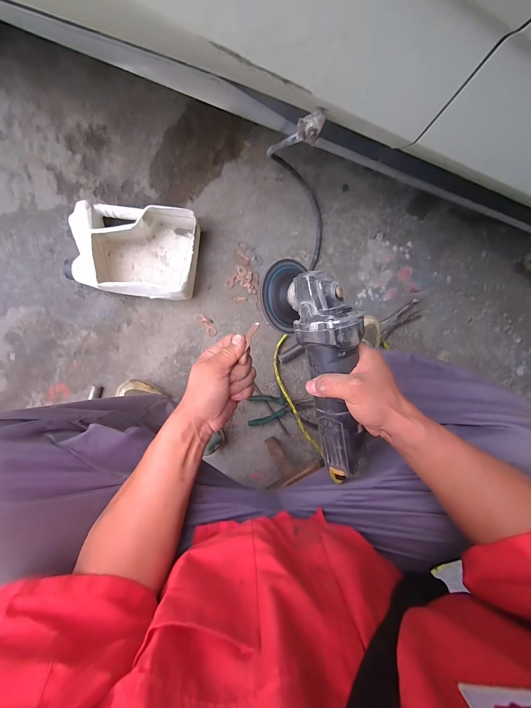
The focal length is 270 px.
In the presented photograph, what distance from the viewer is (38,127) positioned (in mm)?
657

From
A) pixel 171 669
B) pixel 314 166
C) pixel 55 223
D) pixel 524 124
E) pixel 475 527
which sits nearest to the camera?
pixel 171 669

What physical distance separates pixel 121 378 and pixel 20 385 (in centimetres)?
23.5

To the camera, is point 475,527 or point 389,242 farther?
point 389,242

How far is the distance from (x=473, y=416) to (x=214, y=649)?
365 mm

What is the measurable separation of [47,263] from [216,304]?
0.421 m

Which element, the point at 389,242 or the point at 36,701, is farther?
the point at 389,242

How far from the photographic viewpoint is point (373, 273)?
77.9cm

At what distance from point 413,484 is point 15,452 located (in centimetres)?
44.5

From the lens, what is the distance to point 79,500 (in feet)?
0.954

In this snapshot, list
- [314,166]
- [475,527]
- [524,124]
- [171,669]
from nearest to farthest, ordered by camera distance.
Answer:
1. [171,669]
2. [475,527]
3. [314,166]
4. [524,124]

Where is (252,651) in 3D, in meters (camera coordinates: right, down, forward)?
(-0.009, 0.191, 0.176)

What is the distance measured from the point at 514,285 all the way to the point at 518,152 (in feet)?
2.553

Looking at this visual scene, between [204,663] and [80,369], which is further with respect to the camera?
[80,369]

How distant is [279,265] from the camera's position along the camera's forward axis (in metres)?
0.343

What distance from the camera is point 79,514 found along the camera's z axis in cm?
28.8

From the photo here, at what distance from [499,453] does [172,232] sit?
789 mm

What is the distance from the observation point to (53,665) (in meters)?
0.190

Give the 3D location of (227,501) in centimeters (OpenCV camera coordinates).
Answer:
(-5.3, 20.5, 38.2)

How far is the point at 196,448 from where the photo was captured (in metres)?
0.326

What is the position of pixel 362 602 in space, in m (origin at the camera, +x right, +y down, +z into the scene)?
(0.080, 0.206, 0.227)

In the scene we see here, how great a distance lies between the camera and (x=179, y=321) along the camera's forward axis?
721 millimetres

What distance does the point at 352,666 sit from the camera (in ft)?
0.590
